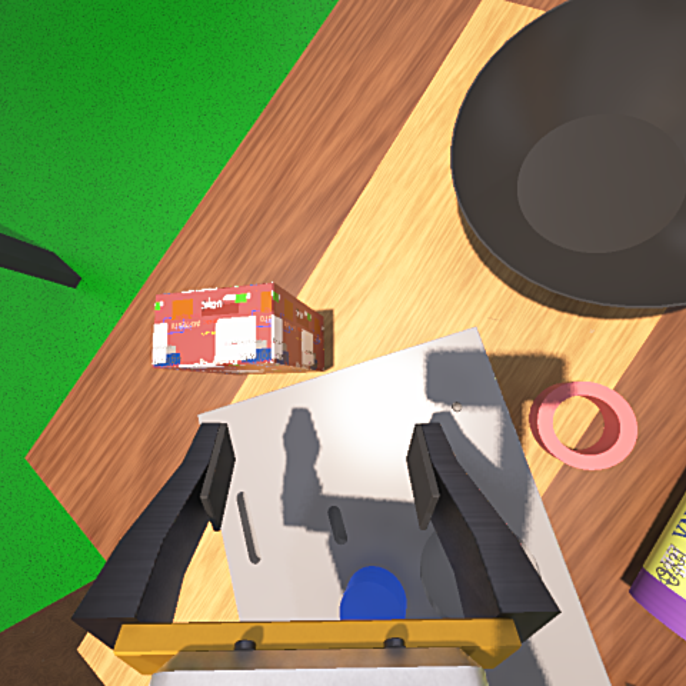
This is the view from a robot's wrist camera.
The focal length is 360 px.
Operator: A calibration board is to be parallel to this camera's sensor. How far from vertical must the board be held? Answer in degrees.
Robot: 75°
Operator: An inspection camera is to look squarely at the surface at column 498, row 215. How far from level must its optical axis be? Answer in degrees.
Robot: 49°
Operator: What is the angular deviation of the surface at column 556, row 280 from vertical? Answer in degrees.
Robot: 41°
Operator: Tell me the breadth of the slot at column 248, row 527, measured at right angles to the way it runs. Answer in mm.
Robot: 7 mm
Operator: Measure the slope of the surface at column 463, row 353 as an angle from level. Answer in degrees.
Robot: 0°
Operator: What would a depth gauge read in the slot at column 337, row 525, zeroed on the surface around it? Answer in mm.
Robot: 7 mm
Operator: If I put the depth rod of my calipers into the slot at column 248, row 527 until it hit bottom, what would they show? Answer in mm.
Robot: 8 mm
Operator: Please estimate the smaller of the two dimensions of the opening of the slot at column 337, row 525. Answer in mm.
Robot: 7 mm
